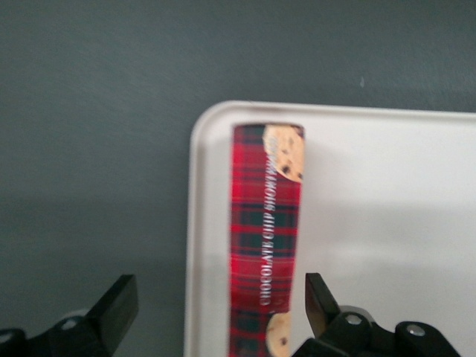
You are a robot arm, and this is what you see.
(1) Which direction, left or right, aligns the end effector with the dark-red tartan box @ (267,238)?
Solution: Right.
